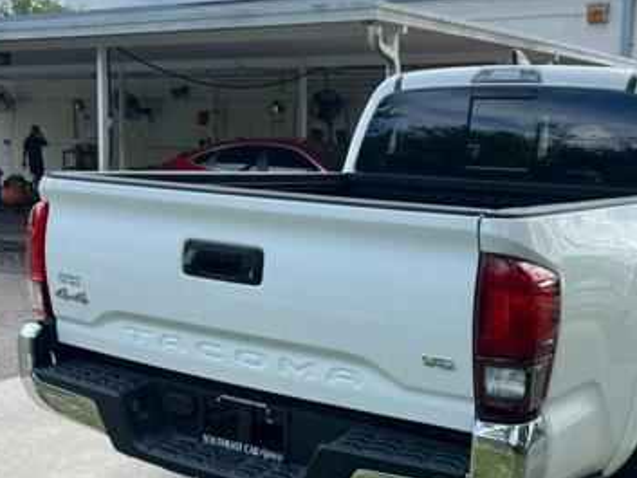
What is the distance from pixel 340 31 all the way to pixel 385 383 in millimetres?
8473

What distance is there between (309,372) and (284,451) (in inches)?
12.3

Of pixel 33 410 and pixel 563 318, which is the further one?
pixel 33 410

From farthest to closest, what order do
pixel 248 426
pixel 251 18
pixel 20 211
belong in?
pixel 20 211
pixel 251 18
pixel 248 426

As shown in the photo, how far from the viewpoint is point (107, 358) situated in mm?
3461

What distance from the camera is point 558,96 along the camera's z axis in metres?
4.19

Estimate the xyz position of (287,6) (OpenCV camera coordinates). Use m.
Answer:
(-0.33, -2.61, 10.10)

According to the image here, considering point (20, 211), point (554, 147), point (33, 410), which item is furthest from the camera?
point (20, 211)

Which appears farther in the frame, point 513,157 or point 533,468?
point 513,157

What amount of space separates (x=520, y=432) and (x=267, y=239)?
39.7 inches

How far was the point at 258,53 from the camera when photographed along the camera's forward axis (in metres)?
15.2

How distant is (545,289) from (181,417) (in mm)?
1479

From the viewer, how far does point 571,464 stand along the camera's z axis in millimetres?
2608

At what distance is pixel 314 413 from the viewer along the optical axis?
2841 mm

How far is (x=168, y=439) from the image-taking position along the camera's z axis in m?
3.20

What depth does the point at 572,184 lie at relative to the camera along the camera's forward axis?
414cm

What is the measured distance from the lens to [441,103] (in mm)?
4517

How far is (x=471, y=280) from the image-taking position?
2404 millimetres

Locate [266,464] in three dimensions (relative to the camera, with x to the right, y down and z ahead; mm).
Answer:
(-174, 754, 2937)

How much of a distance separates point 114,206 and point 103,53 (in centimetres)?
1130

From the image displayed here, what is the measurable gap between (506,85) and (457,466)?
2.36 m

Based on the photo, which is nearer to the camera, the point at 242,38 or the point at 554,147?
the point at 554,147

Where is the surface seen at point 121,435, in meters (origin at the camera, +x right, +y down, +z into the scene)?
(-0.70, 0.70, 3.19)
